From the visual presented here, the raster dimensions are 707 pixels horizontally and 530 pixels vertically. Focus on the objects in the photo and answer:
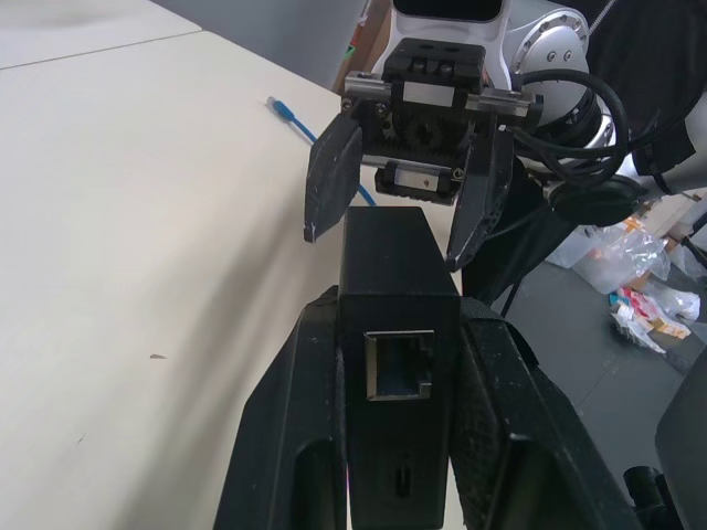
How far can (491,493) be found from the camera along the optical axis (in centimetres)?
6.1

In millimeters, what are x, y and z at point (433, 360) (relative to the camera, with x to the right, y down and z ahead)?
(14, 16, 74)

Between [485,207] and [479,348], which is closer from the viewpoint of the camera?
[479,348]

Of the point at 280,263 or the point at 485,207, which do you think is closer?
the point at 485,207

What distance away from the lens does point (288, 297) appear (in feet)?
0.817

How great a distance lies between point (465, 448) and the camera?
0.072 metres

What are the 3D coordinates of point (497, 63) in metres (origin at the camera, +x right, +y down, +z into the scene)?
(0.063, -0.090, 0.191)

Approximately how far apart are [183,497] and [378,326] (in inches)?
4.90

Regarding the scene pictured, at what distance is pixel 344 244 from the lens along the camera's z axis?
94 mm

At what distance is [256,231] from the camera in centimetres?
28.1

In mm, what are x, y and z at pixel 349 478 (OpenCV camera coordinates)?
(-1, 39, 80)

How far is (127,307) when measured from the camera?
0.649 ft

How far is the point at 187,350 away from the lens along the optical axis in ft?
0.643

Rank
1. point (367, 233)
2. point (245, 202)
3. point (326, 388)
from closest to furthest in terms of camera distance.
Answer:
1. point (326, 388)
2. point (367, 233)
3. point (245, 202)

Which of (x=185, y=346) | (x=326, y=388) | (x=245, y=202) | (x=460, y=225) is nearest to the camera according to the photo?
(x=326, y=388)

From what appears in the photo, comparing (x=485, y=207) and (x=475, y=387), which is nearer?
(x=475, y=387)

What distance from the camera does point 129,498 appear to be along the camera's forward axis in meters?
0.145

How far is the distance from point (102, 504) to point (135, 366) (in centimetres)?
5.4

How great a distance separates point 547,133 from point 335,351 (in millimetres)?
289

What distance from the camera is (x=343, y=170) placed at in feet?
0.521

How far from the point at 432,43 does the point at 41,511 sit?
0.220 metres
